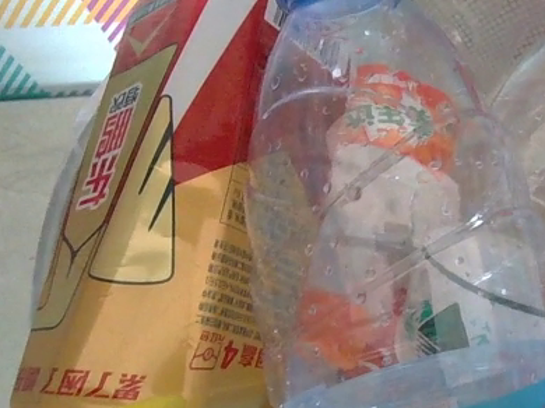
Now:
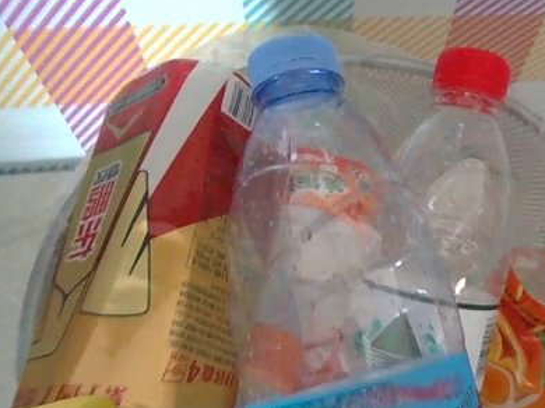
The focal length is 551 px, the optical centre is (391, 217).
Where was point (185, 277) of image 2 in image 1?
[218, 235]
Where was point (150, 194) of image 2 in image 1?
[174, 127]
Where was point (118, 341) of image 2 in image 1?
[134, 316]
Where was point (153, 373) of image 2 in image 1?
[178, 358]
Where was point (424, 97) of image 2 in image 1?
[510, 5]
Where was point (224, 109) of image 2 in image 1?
[268, 18]
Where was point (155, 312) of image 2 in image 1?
[181, 279]
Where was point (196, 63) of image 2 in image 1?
out of view
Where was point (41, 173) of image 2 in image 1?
[88, 96]
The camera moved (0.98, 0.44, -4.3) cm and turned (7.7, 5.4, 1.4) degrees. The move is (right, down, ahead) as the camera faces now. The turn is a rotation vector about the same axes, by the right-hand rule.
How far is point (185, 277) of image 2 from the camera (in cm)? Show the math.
Match in image 1: (218, 235)
Lens distortion: small
Without the rotation = (218, 235) rotated by (-7.7, -5.4, -1.4) degrees = (157, 317)
Shift in y = 317 − 277 = 40 px
Pixels from centre = 317 − 217 = 100 px
Depth = (focal length × move down − pixels from centre × move ahead) ÷ shift = (551 × 0.44 − 100 × (-4.3)) ÷ 40 = (242.44 − (-430)) ÷ 40 = 672.44 ÷ 40 = 16.8 cm
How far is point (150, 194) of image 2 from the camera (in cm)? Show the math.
Match in image 1: (174, 127)
Lens distortion: small
Without the rotation = (174, 127) rotated by (-7.7, -5.4, -1.4) degrees = (113, 206)
Shift in x = 113 − 150 = -37 px
Pixels from centre = 113 − 391 = -278 px
Depth = (focal length × move right − pixels from centre × move ahead) ÷ shift = (551 × 0.98 − (-278) × (-4.3)) ÷ (-37) = (539.98 − 1195.4) ÷ (-37) = -655.42 ÷ (-37) = 17.7 cm
